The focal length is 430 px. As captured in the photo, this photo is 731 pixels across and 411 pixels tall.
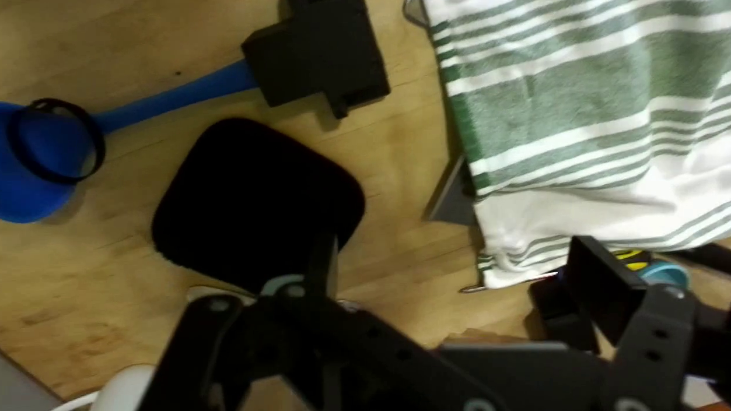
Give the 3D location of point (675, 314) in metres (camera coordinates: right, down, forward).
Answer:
(0.077, 0.027, 0.105)

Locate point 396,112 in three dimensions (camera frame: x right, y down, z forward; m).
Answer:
(0.025, -0.076, 0.349)

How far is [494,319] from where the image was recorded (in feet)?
1.59

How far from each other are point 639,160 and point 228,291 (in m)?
0.39

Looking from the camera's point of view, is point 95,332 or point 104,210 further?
point 95,332

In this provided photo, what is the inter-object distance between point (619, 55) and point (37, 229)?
50.4 cm

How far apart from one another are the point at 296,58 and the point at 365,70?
0.05 metres

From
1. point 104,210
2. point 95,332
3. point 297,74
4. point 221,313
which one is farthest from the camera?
point 95,332

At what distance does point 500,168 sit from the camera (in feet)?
1.19

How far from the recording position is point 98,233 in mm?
380

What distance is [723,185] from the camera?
0.42 m

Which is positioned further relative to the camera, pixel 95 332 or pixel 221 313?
pixel 95 332

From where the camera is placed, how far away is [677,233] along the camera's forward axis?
1.364ft

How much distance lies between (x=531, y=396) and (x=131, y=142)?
348 millimetres

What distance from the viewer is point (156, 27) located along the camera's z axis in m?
0.30

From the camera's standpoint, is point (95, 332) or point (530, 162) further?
point (95, 332)

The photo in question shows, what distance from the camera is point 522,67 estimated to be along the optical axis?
333 millimetres

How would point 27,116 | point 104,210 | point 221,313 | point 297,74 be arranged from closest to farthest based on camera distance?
point 221,313 < point 297,74 < point 27,116 < point 104,210

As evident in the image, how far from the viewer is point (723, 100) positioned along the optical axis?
14.54 inches

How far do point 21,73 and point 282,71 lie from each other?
0.19 m

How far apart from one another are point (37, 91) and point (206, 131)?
0.12 m

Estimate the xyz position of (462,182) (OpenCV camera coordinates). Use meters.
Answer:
(0.085, -0.020, 0.374)

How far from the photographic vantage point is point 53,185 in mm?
328
